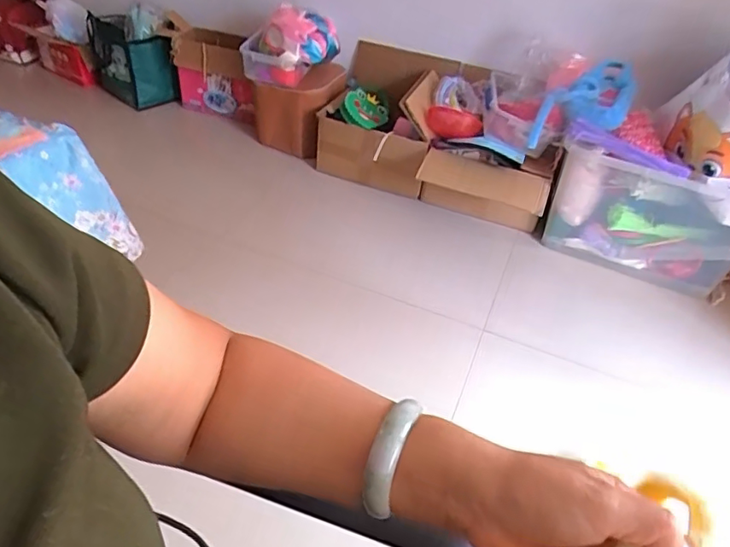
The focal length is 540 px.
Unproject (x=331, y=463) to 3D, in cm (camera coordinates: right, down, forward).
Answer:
(-2.0, 11.3, 31.9)

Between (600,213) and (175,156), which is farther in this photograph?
(175,156)

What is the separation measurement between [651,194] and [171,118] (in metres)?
1.583

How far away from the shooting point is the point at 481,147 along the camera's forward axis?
1490 millimetres

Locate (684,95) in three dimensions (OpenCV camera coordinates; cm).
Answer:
(74.6, -41.7, 126.6)

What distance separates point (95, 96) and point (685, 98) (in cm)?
192.7

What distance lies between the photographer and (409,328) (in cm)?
139.7

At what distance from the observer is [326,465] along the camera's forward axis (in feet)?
1.049

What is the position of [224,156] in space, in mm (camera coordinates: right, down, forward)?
(-494, -412, 1894)

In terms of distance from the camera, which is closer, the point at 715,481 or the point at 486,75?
the point at 715,481

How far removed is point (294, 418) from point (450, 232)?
1.387 meters

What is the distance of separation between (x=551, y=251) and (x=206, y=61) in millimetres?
1301

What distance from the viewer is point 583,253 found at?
1527 mm

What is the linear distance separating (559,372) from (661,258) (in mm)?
447

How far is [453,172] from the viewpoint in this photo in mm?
1504

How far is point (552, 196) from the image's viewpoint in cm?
148.0

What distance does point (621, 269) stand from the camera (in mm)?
1497

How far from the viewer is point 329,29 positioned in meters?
1.581

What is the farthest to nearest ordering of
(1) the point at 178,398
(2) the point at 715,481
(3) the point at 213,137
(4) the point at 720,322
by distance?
(3) the point at 213,137 > (4) the point at 720,322 > (2) the point at 715,481 > (1) the point at 178,398

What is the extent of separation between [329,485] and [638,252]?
1.357m

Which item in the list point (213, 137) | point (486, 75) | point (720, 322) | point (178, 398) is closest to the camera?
point (178, 398)

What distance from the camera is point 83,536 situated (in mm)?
194

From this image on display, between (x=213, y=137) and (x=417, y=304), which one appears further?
(x=213, y=137)
